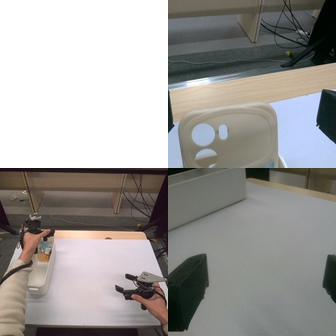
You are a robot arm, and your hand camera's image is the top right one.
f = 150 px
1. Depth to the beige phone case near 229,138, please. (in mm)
123 mm
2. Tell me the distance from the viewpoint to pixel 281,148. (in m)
0.254 m
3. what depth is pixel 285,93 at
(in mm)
367 mm
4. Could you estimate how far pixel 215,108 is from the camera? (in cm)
11.9 cm
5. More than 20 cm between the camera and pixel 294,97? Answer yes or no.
Yes
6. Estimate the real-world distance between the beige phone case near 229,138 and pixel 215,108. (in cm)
2.8 cm
